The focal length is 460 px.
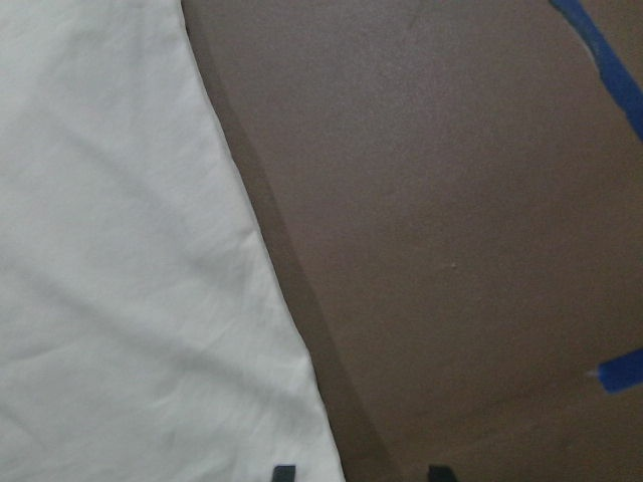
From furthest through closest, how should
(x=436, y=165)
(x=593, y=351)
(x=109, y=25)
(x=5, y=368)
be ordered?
(x=109, y=25) > (x=5, y=368) > (x=436, y=165) > (x=593, y=351)

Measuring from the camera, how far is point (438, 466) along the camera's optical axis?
0.162 m

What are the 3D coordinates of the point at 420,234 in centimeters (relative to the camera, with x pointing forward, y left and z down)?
(18.2, -3.8, -0.2)

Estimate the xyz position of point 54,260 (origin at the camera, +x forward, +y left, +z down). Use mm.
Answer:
(214, 124, 10)

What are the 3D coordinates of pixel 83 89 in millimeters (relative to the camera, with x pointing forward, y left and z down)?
(233, 120, -75)

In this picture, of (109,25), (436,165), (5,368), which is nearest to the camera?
(436,165)

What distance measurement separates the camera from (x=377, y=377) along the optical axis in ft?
0.570

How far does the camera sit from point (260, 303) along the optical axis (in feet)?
0.609

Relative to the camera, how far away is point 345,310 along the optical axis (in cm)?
18.2

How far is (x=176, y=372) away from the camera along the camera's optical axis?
0.620 feet

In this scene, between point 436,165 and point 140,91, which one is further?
point 140,91

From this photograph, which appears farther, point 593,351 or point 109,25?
point 109,25

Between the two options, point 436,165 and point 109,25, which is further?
point 109,25

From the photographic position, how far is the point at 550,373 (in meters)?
0.161

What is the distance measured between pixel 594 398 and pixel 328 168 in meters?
0.129

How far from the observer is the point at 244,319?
0.612ft

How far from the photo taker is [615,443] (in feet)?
0.500

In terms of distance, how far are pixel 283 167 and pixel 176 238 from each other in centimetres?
5.6

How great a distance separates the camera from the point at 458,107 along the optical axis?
0.191m

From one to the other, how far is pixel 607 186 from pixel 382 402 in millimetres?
115

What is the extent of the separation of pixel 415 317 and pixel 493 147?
0.074 metres

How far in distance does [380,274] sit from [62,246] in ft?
0.482

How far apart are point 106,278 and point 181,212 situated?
0.044m
